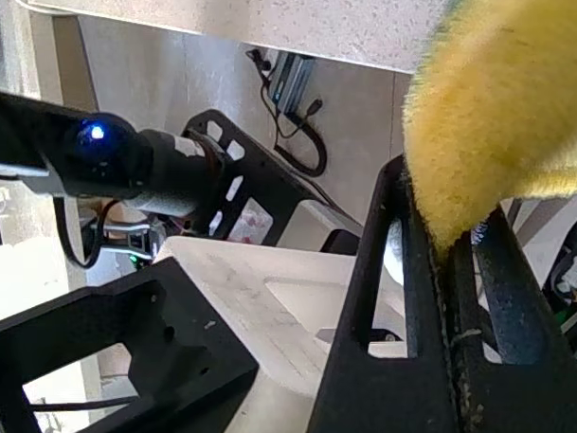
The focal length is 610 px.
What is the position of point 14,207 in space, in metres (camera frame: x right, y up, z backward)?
(-0.682, 0.026, -1.642)

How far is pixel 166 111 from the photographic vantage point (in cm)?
287.4

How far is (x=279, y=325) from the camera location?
328mm

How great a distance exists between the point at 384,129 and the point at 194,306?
58.30 inches

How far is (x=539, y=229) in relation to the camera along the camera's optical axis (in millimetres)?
1068

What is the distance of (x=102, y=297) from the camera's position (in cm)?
32.8

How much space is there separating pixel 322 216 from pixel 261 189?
0.098m

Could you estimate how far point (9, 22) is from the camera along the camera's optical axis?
4.196 ft

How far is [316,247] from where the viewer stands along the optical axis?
56.6cm

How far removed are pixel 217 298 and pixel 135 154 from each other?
1.069 ft

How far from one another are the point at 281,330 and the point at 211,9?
423 mm

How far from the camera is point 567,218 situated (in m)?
1.023

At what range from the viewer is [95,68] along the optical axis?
3565 mm

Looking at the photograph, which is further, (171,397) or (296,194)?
(296,194)

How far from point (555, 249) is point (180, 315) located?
3.018ft

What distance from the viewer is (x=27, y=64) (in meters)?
1.244

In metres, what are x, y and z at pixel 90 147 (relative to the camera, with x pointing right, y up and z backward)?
(-0.174, 0.062, -0.572)

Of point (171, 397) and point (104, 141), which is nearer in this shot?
point (171, 397)

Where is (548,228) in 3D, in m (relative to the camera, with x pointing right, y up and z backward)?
(0.471, -0.022, -1.058)

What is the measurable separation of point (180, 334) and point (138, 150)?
34.4cm
